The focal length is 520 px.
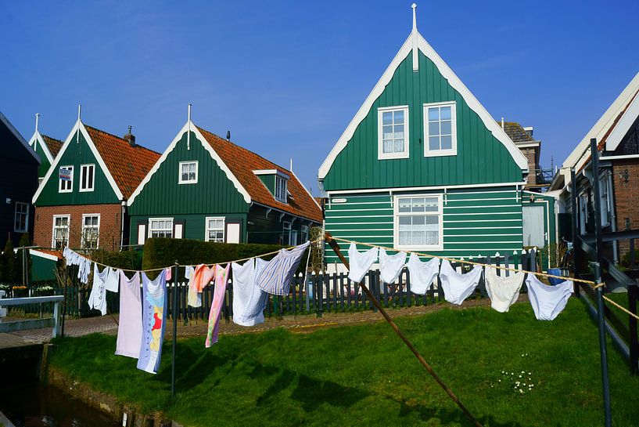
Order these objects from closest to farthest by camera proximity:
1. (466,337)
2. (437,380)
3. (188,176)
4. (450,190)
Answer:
(437,380) < (466,337) < (450,190) < (188,176)

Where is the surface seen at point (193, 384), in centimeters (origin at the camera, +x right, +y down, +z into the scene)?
(-239, 324, 994)

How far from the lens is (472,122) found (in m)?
17.9

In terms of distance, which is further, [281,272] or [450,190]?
[450,190]

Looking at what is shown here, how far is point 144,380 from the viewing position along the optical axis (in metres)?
10.3

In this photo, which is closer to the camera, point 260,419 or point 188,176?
point 260,419

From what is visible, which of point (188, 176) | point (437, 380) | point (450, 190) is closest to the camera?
point (437, 380)

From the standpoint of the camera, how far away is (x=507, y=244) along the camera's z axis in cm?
1773

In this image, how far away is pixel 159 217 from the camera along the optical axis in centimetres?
2709

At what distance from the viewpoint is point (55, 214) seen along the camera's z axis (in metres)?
29.1

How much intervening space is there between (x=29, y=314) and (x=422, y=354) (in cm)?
1489

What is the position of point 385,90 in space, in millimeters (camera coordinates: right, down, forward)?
(2351, -4394, 18703)

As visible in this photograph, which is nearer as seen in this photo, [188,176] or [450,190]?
[450,190]

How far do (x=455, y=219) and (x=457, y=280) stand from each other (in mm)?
11563

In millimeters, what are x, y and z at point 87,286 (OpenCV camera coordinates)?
(-8318, 2613, 18781)

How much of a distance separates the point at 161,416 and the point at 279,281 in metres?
3.27

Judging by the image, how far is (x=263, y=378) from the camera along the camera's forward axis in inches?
372

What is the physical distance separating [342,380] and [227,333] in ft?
14.7

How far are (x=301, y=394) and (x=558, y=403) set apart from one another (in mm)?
3860

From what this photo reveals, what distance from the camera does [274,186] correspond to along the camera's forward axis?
29.4 m

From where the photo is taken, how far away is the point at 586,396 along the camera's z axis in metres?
6.98

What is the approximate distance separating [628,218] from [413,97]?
7.94 metres

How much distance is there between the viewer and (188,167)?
26891mm
